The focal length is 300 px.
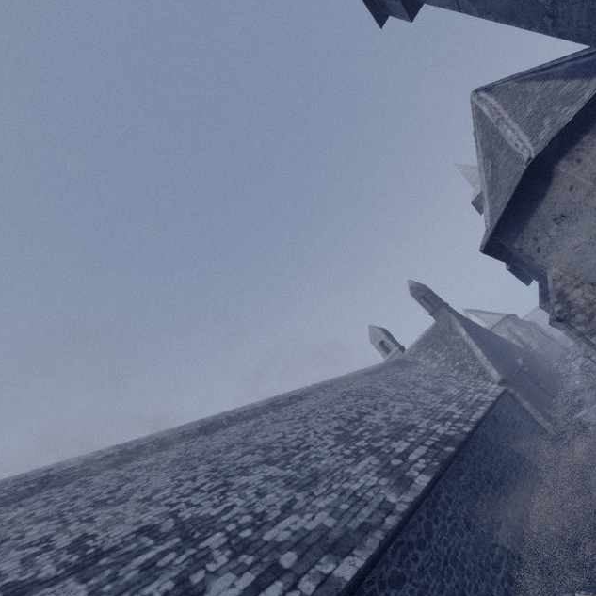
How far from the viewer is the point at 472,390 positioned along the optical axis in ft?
52.6

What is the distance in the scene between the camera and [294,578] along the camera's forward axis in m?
4.91

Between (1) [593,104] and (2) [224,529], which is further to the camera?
(1) [593,104]

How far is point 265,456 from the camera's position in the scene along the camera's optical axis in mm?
9586

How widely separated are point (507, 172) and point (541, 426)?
43.7ft

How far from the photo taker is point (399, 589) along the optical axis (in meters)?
5.34

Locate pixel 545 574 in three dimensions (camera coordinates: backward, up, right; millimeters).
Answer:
(-6483, -5951, 5321)

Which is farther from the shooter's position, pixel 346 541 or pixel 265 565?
pixel 346 541

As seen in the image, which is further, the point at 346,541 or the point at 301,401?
the point at 301,401

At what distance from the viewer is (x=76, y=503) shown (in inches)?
292

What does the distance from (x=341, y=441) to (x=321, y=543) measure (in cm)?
479

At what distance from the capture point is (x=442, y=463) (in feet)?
27.6

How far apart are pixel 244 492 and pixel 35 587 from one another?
394cm

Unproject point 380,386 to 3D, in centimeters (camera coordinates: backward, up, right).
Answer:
(-1759, -518, 484)

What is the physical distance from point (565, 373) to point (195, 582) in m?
32.6

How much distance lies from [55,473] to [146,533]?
194 inches

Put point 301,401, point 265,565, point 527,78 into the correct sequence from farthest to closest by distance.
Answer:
point 301,401 → point 527,78 → point 265,565

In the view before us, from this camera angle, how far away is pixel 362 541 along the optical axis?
5.64 meters

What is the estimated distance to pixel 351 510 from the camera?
21.5 ft

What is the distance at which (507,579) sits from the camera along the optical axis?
22.4 ft

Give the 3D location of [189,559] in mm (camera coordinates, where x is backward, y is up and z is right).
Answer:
(-5375, -4690, -1938)

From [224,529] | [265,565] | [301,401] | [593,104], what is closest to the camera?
[265,565]

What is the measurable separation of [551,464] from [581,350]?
29431mm
